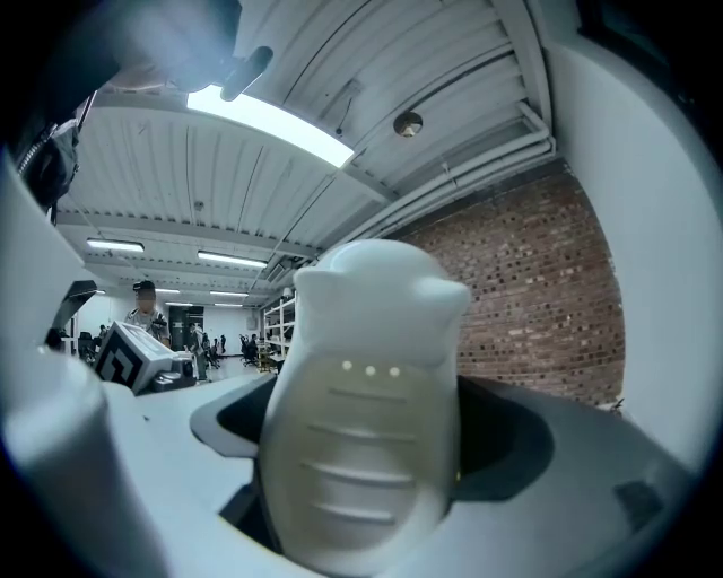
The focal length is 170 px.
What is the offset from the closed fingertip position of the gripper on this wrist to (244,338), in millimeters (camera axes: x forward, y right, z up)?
(4692, -3902, -1538)

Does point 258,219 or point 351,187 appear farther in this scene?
point 258,219

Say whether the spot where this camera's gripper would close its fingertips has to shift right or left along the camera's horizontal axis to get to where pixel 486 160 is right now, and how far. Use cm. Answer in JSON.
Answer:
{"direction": "right", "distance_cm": 100.3}

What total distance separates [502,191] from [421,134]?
0.924m

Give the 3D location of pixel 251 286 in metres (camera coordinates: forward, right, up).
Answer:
(4.245, -3.143, 0.095)

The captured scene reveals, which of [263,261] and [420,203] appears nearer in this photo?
[420,203]

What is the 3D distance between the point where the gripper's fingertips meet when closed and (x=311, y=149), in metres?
1.387

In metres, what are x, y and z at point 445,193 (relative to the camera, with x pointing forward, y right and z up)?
(1.421, 0.785, 0.926)

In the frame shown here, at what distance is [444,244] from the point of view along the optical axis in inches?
66.20

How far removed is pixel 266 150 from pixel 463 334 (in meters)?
2.506

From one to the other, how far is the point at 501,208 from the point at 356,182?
1.412 meters

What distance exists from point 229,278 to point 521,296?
553.7 cm

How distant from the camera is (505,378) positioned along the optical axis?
3.710 ft

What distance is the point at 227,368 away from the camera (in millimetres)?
3871

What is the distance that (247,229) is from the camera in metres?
2.241

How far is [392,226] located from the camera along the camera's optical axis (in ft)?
6.576

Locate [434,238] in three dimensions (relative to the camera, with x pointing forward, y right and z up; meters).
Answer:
(1.771, 0.781, 0.566)

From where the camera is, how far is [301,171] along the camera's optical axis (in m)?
1.457

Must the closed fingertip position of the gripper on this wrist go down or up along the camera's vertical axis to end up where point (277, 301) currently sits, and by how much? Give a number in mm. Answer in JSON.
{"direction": "down", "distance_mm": 304}

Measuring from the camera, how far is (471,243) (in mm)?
1473

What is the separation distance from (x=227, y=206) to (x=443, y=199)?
8.329 feet

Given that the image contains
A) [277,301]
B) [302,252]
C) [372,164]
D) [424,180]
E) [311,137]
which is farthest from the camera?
[277,301]

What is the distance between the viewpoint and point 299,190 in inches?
67.51

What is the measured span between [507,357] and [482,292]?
0.616m

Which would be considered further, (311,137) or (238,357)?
(238,357)

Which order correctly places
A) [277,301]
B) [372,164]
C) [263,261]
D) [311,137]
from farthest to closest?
[277,301], [263,261], [372,164], [311,137]

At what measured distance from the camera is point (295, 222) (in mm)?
2307
